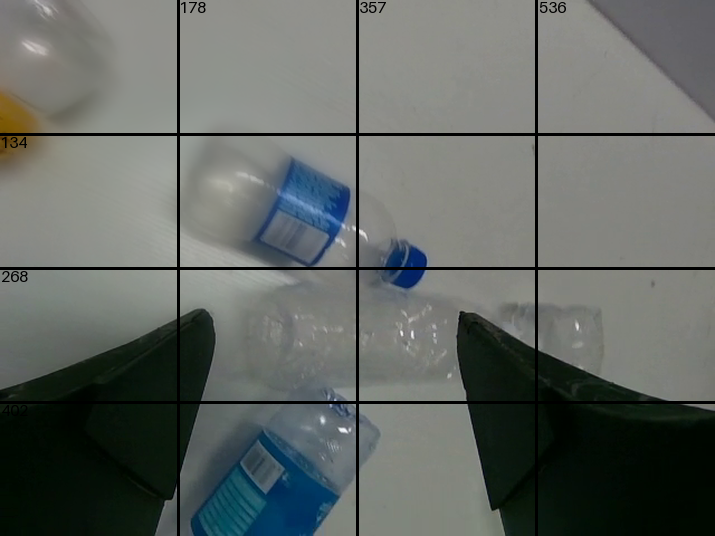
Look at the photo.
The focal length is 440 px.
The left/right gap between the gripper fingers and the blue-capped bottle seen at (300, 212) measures 2.2cm left.
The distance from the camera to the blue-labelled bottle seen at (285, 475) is 24.2cm.
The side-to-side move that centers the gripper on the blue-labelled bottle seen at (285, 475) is 3.0cm left.
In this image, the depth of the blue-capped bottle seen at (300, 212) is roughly 24.5cm.
